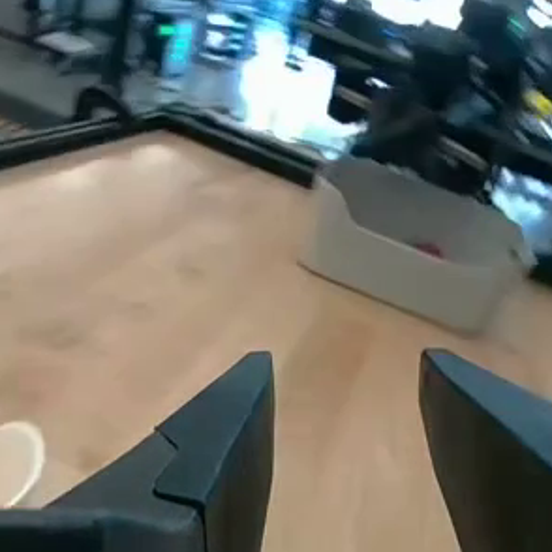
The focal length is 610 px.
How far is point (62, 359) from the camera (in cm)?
33.3
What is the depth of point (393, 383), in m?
0.419
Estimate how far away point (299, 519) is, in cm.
28.6
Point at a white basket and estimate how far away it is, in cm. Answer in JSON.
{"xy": [383, 213], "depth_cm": 61.7}
